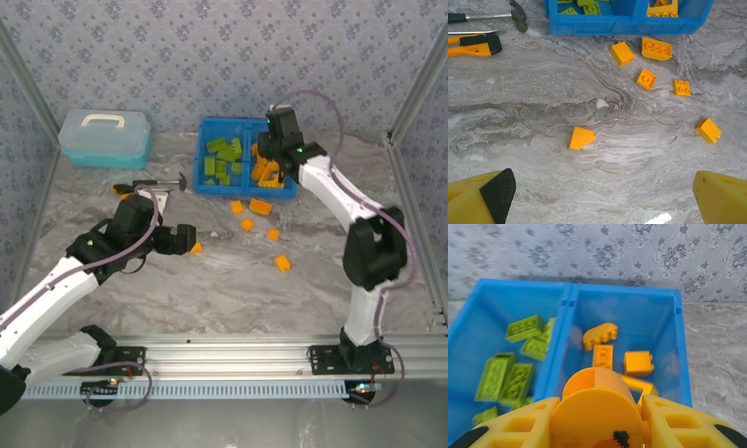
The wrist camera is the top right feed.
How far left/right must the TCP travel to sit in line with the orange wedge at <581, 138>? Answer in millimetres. 29 millimetres to the left.
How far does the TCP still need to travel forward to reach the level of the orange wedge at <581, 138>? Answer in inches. 5.9 inches.
